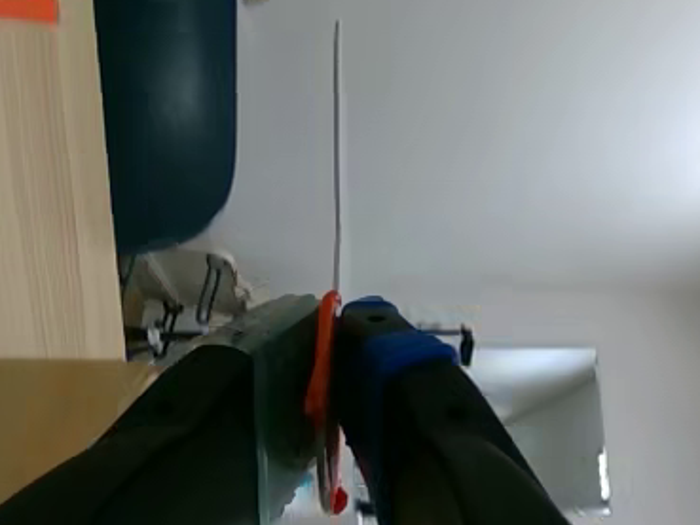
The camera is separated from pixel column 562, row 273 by 249.3cm.
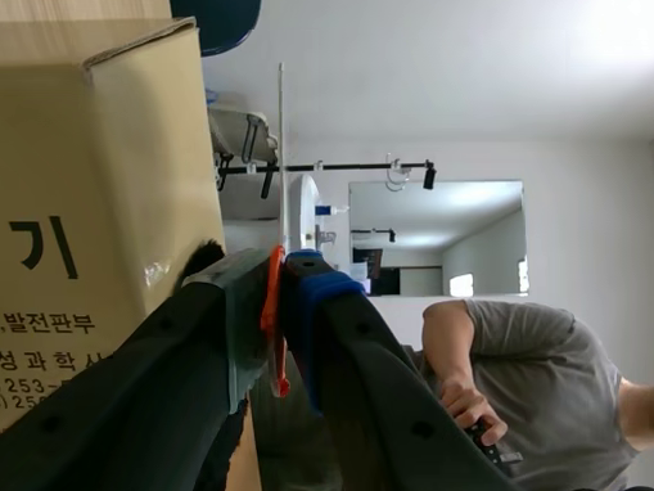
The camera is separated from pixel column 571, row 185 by 249.2cm.
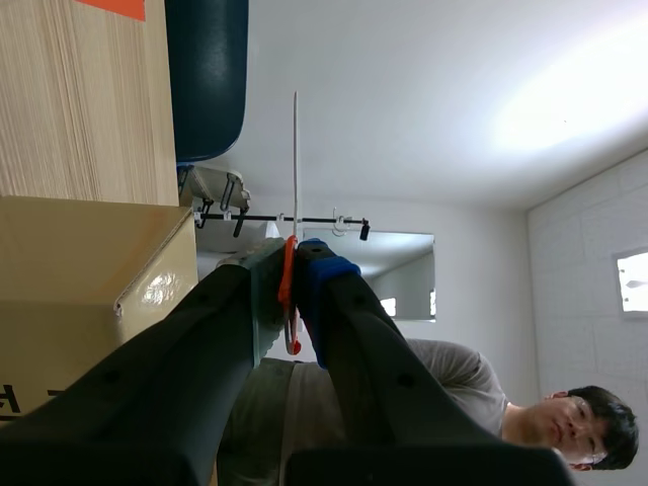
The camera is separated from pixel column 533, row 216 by 262.7cm.
